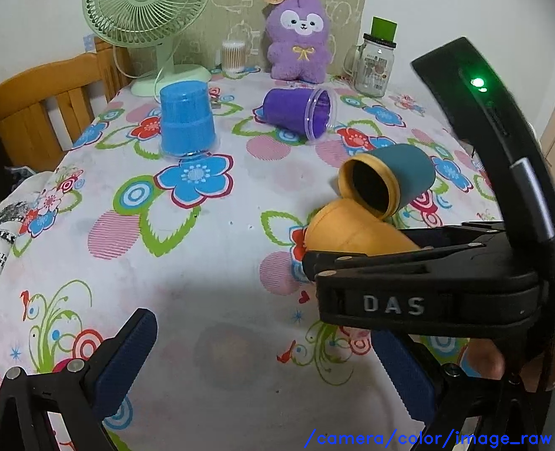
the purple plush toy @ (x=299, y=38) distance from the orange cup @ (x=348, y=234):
475 mm.
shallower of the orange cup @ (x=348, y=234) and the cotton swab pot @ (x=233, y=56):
The orange cup.
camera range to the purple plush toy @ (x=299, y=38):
429 mm.
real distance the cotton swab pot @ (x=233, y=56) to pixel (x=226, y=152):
351 mm.
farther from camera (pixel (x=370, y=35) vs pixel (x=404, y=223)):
Pixel (x=370, y=35).
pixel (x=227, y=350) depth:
154 mm.
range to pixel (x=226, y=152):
293 mm.
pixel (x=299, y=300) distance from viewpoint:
183 mm.
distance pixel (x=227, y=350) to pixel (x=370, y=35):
589 mm.
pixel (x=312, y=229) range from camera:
175 mm.
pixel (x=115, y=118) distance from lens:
349 mm.
